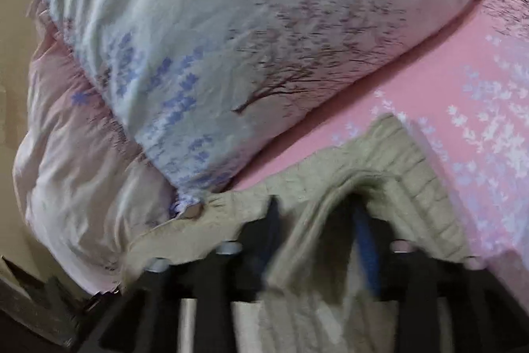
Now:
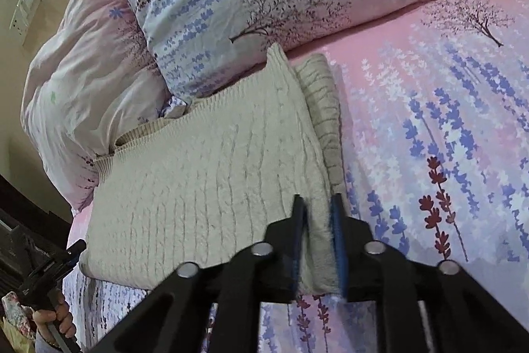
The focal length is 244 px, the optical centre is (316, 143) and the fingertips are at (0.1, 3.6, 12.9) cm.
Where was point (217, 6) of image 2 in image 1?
[201, 66]
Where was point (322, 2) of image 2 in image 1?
[365, 26]
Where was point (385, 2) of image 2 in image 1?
[443, 10]
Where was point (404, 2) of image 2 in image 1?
[461, 4]
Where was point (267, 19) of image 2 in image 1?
[285, 69]
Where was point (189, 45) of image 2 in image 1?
[178, 130]
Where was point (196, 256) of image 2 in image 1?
out of view
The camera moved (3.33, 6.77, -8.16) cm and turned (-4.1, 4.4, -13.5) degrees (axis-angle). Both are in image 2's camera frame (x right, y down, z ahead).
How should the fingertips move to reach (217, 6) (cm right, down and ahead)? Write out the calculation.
Match in image 1: (201, 66)
Lens distortion: too large to triangulate
Depth by eye ≈ 22.0 cm
Right of the camera ≈ -10.8 cm
Down from the camera ≈ -14.9 cm
From the fingertips = (right, down, depth) - fingertips = (-10.8, -14.9, 22.0) - (0.1, 3.6, 12.9) = (-10.9, -18.5, 9.1) cm
Is that point where the fingertips would close? no
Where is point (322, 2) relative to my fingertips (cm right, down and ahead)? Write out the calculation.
Match in image 1: (365, 26)
Lens distortion: too large to triangulate
Depth by eye ≈ 22.5 cm
Right of the camera ≈ 0.5 cm
Down from the camera ≈ -14.7 cm
From the fingertips = (right, down, depth) - fingertips = (0.5, -14.7, 22.5) - (0.1, 3.6, 12.9) = (0.4, -18.3, 9.6) cm
Is that point where the fingertips would close? no
